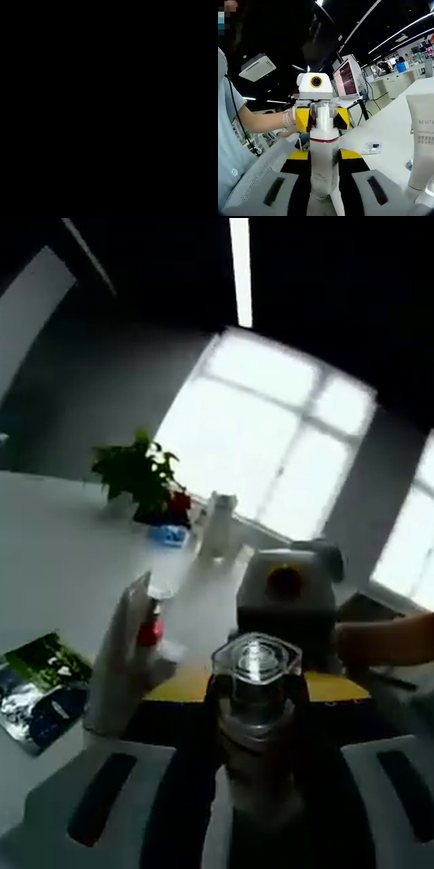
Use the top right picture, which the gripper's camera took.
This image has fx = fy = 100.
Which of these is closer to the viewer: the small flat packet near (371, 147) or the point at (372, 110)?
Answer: the small flat packet near (371, 147)
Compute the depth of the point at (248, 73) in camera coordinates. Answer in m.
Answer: 1.832 m
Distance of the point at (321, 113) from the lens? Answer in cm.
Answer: 10.1 cm
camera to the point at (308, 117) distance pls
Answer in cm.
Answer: 10.3 cm
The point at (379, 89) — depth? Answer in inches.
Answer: 128.7 in
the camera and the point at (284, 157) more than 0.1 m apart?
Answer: yes
